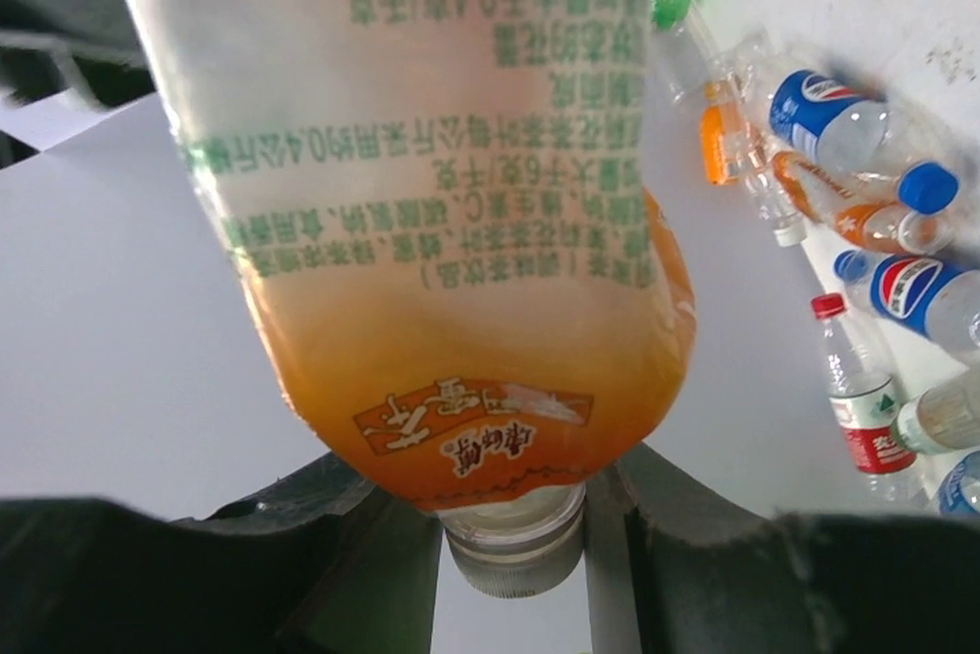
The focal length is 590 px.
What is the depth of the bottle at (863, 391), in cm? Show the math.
Real size ≈ 22.6 cm
Edge pixels: (840, 296), (891, 501)
Apparent size = √((891 − 840)² + (501 − 296)²) = 211 px
Depth = focal length × real size ÷ apparent size = 590 × 22.6 ÷ 211 = 63.2 cm
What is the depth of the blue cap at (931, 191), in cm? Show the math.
Real size ≈ 3.4 cm
Edge pixels: (910, 170), (946, 206)
Apparent size = √((946 − 910)² + (206 − 170)²) = 51 px
Depth = focal length × real size ÷ apparent size = 590 × 3.4 ÷ 51 = 39.3 cm
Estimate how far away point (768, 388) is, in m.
0.694
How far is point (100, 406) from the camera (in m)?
0.736
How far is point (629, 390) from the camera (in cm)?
7.5
